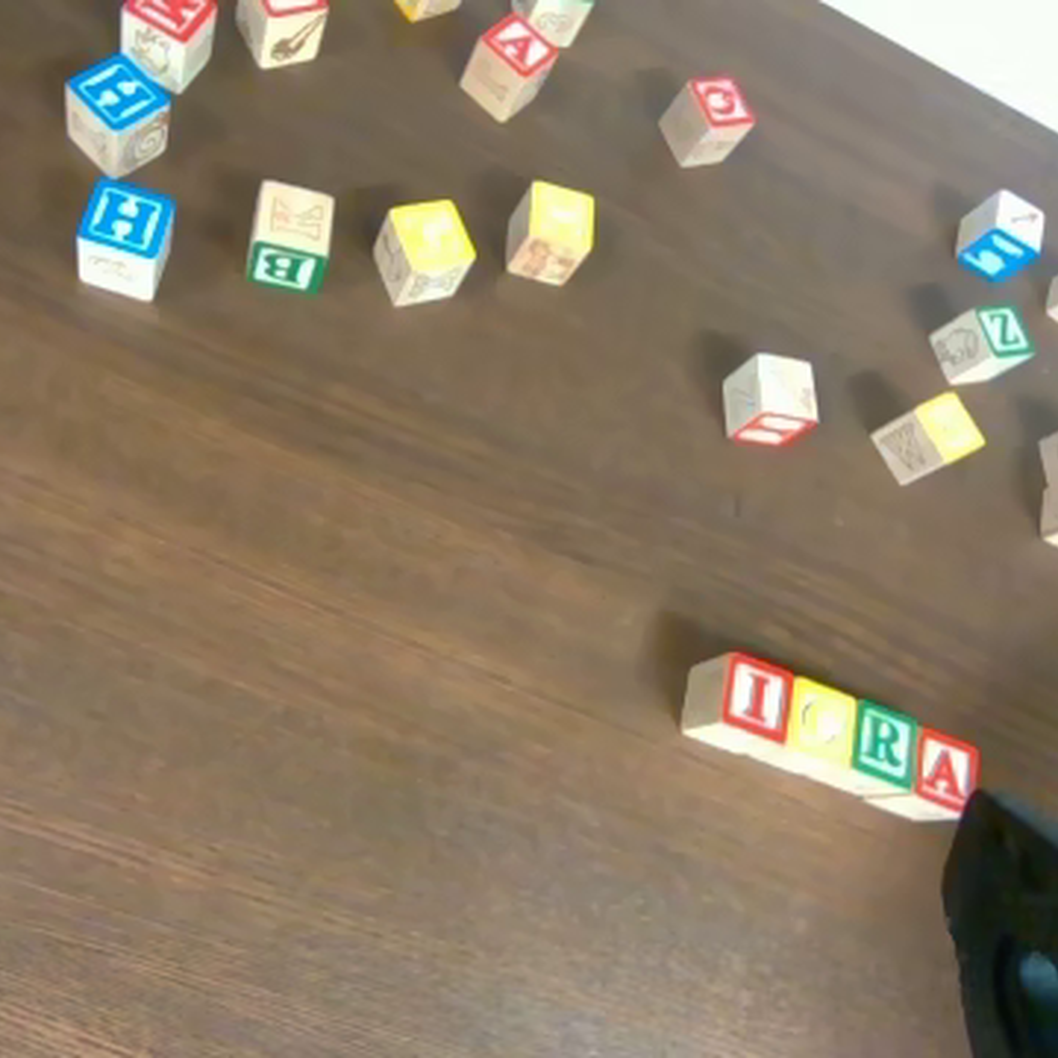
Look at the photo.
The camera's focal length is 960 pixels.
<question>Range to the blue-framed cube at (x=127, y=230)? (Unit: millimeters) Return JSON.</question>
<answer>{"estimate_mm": 362}</answer>
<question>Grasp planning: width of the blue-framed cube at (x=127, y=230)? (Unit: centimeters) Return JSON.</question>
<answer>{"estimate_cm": 3.4}</answer>
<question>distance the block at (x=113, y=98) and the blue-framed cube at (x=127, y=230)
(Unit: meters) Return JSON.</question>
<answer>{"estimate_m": 0.062}</answer>
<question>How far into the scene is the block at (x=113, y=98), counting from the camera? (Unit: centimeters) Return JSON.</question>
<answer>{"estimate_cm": 37.8}</answer>
